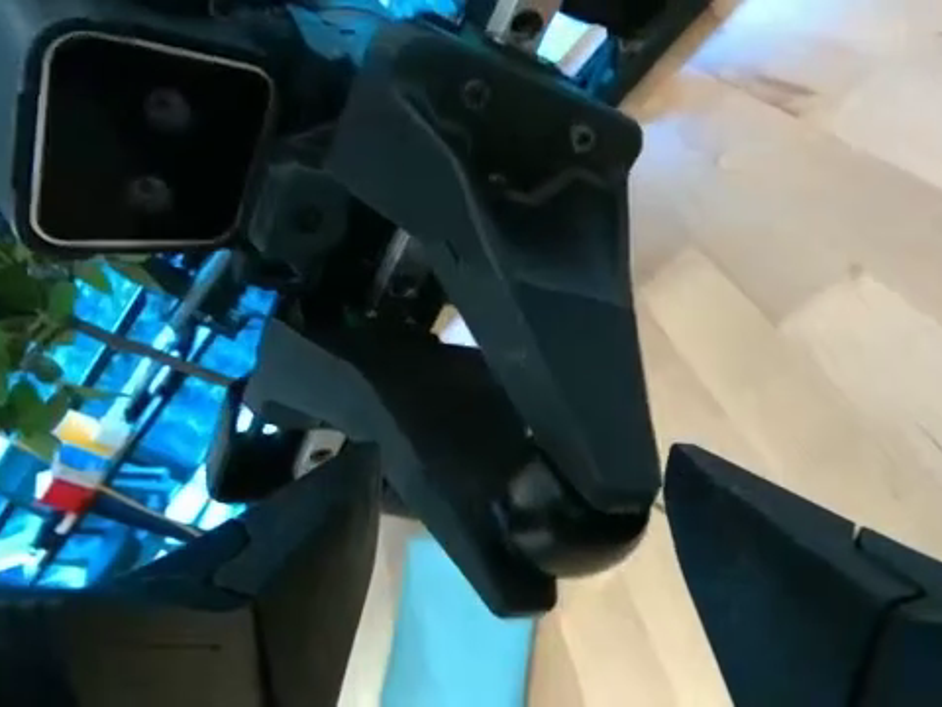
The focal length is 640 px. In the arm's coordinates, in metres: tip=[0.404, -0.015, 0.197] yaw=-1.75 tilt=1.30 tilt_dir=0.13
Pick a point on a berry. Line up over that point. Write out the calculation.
Berry: at (538, 515)
Going straight down, the gripper lands at: (529, 471)
Offset right in the image ≈ 0.003 m
Offset up in the image ≈ -0.012 m
Image right, in the arm's axes = (cos(yaw), sin(yaw)) = (cos(-1.75), sin(-1.75)) = (-0.178, -0.984)
Image up, in the arm's axes = (-sin(yaw), cos(yaw)) = (0.984, -0.178)
Move = offset right × image right + offset up × image up = 0.003 × (-0.178, -0.984) + (-0.012) × (0.984, -0.178) = (-0.012, -0.001) m
Goal = tip + move = (0.404, -0.015) + (-0.012, -0.001) = (0.392, -0.016) m
Distance to move = √((-0.012)² + (-0.001)²) = 0.012 m
Lined up to begin with (within 0.02 m)? 0.012 < 0.02, so yes
